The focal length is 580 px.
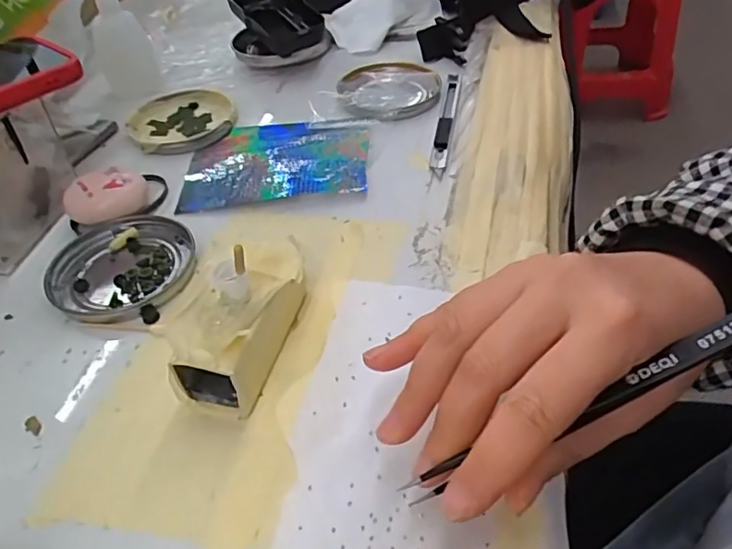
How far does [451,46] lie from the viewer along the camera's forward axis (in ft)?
1.599

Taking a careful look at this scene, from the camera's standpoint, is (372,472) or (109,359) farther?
(109,359)

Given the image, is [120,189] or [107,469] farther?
[120,189]

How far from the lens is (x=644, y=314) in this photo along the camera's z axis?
0.606 feet

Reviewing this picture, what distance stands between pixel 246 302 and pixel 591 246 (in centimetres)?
16.3

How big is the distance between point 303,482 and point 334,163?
0.216 metres

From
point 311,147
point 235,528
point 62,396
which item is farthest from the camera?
point 311,147

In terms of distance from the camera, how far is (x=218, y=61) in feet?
1.723

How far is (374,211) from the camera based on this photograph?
1.150 ft

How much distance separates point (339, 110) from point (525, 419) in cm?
30.5

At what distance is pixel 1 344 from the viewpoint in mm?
296

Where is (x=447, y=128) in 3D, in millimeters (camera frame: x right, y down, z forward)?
(57, -102, 403)

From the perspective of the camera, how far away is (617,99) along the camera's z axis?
176.3 centimetres

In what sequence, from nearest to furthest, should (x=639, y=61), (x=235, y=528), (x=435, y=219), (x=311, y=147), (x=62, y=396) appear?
(x=235, y=528), (x=62, y=396), (x=435, y=219), (x=311, y=147), (x=639, y=61)

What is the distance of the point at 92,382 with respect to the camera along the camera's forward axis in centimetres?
27.2

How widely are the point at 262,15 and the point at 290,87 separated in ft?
0.343

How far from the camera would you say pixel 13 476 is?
0.241 meters

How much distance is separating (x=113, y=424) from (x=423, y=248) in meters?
0.178

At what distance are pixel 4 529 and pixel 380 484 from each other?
147 millimetres

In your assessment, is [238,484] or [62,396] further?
[62,396]

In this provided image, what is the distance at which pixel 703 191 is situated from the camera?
0.254m

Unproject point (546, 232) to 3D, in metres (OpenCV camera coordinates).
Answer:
(0.101, -0.023, 0.323)

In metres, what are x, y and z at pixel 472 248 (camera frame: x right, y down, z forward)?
(0.058, -0.014, 0.317)
